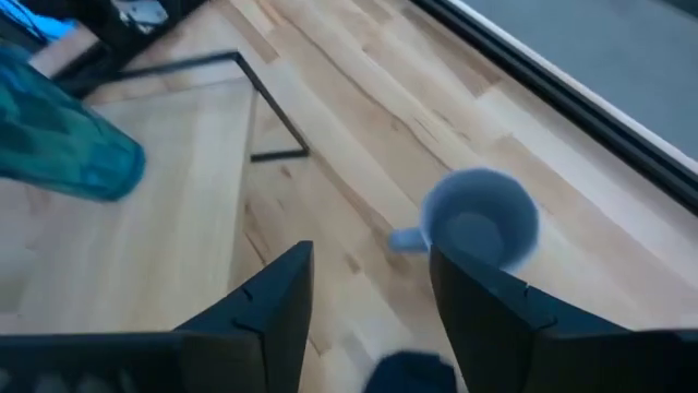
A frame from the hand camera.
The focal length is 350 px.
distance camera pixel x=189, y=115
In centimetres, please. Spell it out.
Thirty-two centimetres.
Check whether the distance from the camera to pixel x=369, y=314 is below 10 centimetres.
No.
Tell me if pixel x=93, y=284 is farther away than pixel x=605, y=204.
No.
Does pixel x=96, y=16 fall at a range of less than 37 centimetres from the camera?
No.
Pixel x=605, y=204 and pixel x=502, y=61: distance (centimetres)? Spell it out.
Twenty centimetres.
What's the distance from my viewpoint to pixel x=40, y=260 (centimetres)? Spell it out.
Thirty-one centimetres.
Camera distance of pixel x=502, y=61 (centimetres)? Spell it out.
Forty-two centimetres.
